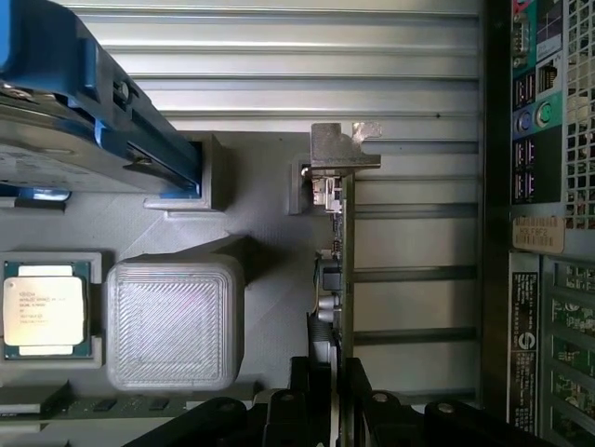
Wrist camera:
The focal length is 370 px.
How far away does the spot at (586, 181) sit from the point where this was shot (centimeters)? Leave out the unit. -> 16.0
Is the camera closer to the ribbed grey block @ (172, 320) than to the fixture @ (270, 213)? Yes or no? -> yes
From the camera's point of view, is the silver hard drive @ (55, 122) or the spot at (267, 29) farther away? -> spot at (267, 29)
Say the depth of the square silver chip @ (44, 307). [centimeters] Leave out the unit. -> 19.8
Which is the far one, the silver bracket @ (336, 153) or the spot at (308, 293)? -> spot at (308, 293)
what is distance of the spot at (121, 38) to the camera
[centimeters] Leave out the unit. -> 21.9
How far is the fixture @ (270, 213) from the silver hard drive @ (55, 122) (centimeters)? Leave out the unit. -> 14.3
